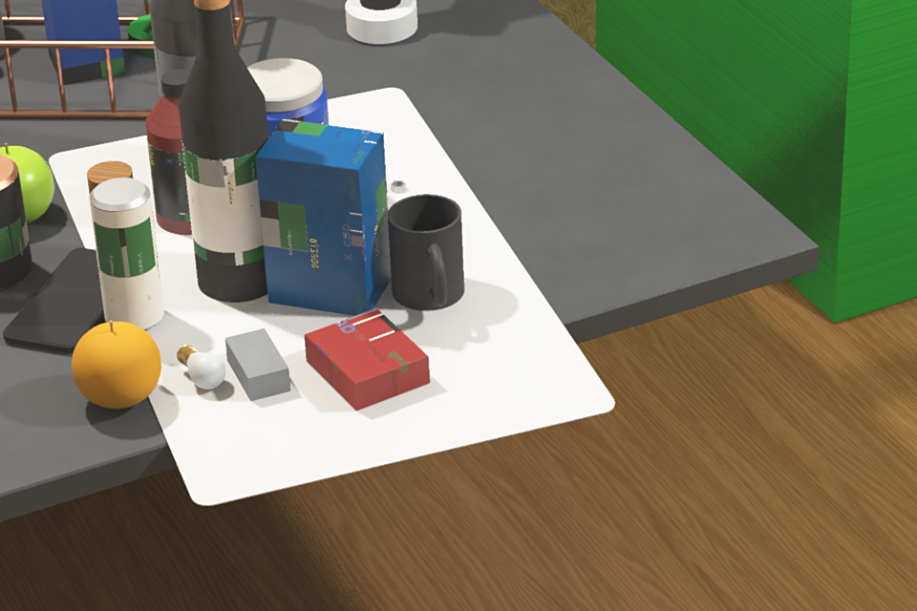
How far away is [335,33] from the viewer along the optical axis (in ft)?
9.118

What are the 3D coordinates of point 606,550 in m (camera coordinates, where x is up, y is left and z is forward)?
(-0.282, -0.170, 2.998)

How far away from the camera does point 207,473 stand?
2145 mm

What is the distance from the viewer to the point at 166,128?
94.31 inches

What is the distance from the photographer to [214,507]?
10.136ft

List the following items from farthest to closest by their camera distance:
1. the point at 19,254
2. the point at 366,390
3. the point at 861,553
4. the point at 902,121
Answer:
the point at 902,121
the point at 861,553
the point at 19,254
the point at 366,390

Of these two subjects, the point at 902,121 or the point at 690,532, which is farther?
the point at 902,121

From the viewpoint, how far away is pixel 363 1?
2.748 meters

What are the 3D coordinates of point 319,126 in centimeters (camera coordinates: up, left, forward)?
(15.8, 12.3, 230.3)

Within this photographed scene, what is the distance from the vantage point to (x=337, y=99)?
265.8 cm

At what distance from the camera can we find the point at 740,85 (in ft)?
11.201

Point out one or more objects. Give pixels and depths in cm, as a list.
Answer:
- mug [426,252]: 229.7 cm
- bulb [202,367]: 222.4 cm

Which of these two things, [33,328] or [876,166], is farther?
[876,166]

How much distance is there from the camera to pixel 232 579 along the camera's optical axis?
2.978 m

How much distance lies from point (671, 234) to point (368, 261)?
306mm

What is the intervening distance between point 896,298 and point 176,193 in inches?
50.11

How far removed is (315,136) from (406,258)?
134 millimetres

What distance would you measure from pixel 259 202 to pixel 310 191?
0.064 meters
